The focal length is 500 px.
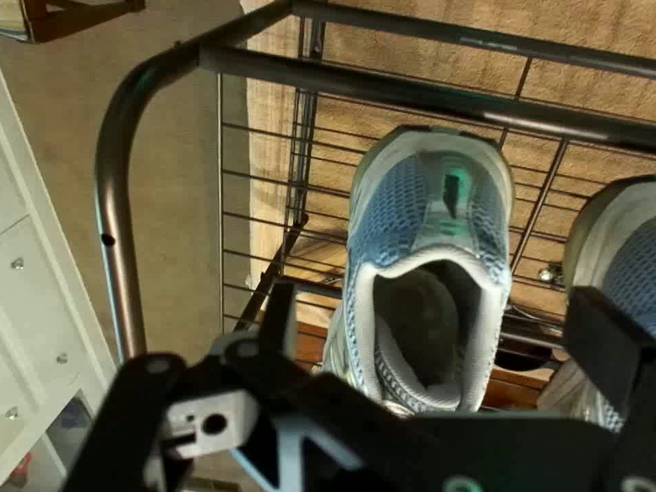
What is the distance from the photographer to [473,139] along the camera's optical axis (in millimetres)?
243

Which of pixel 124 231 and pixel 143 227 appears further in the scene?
pixel 143 227

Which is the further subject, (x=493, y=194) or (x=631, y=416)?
(x=493, y=194)

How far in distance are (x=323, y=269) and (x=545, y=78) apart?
0.357 meters

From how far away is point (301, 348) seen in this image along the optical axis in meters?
0.828

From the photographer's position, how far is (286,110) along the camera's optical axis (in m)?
0.599

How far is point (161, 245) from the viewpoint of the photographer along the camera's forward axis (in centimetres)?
180.8

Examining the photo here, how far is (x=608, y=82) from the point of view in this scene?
0.508 meters

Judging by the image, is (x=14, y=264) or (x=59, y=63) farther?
(x=14, y=264)

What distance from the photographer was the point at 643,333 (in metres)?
0.126

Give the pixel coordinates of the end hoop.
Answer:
(111,185)

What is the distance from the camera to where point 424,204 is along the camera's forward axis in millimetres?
202

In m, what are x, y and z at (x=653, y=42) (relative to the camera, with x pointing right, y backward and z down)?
(0.314, -0.481, -0.197)

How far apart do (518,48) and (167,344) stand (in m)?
1.984

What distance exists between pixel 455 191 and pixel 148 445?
0.506 ft

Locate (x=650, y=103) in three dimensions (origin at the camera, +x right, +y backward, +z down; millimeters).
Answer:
(330, -509, -146)

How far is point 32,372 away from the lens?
1.799m

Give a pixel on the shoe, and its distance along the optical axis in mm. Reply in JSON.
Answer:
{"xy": [432, 232], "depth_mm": 192}

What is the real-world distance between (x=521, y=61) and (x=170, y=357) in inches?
20.03
